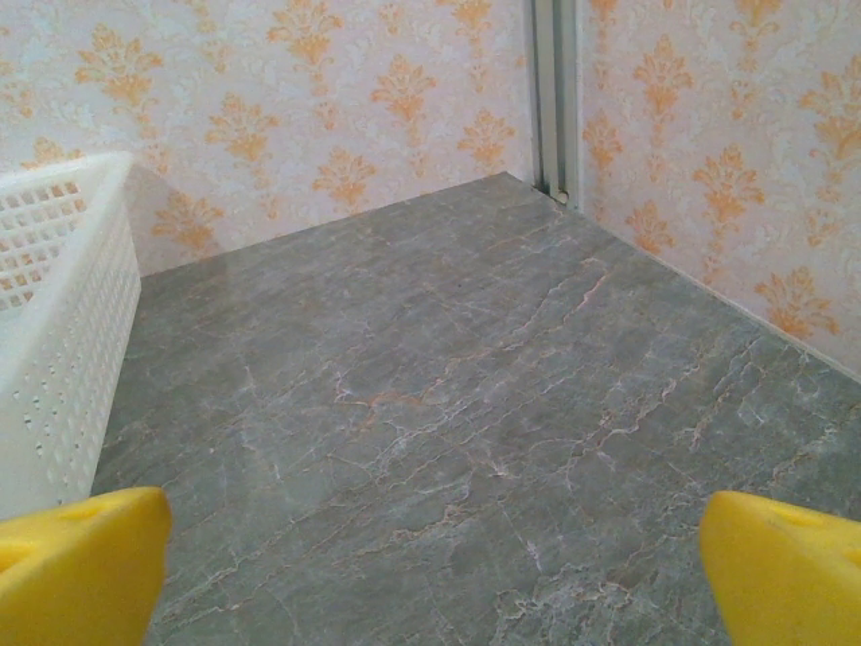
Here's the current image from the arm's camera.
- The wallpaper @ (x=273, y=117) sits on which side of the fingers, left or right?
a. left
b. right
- a.
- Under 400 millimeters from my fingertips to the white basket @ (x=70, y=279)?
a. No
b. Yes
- b.
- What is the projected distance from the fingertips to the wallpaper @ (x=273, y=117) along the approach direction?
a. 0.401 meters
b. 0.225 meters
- a.
